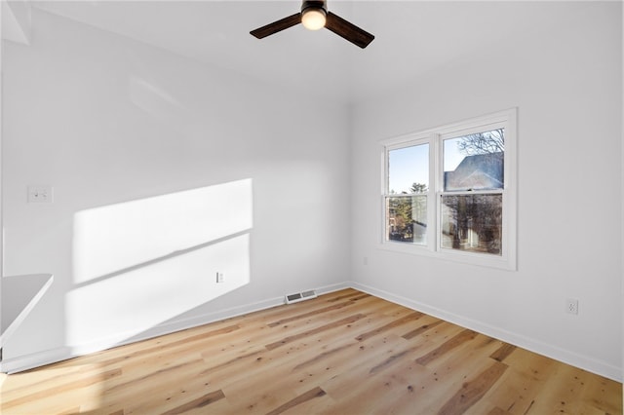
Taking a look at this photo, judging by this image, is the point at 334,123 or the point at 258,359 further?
the point at 334,123

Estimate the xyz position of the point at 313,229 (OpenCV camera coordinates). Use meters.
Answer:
(0.02, 0.30, 3.97)

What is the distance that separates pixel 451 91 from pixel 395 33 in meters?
0.87

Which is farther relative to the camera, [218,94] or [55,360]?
[218,94]

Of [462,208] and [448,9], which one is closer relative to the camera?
[448,9]

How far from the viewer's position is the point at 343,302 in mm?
3713

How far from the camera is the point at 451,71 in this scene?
3.11 meters

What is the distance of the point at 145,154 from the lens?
2.75 meters

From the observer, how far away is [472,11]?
2395 millimetres

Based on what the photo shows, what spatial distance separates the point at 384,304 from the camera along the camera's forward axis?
3639mm

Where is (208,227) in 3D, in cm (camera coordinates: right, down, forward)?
(-110, 21, 309)

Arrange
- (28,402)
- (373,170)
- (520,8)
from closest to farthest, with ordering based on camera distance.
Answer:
1. (28,402)
2. (520,8)
3. (373,170)

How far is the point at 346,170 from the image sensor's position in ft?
14.2

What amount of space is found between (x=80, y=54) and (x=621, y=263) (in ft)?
14.7

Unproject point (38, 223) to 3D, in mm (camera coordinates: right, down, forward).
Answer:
(-2135, 126, 2289)

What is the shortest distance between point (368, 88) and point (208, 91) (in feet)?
6.46

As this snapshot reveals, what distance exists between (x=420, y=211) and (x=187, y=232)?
2663 mm

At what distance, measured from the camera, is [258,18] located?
8.36ft

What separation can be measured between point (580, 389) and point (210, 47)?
406 cm

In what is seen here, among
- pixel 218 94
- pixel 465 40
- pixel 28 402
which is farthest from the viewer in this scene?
pixel 218 94

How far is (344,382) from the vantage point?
209cm

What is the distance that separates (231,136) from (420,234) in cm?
250

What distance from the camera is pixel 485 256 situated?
289cm
